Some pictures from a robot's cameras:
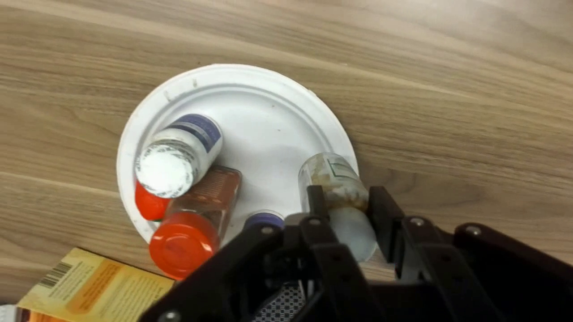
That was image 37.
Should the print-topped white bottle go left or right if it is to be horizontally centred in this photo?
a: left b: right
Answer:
b
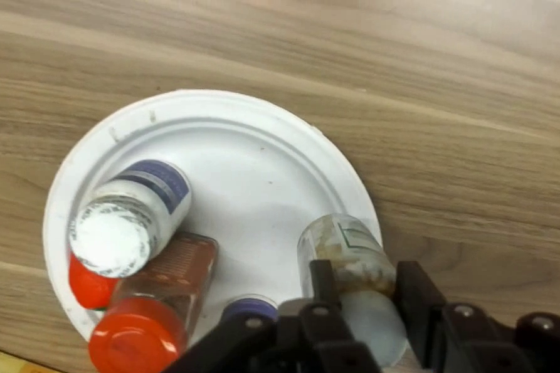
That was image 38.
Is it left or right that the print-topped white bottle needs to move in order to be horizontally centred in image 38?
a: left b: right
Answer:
b
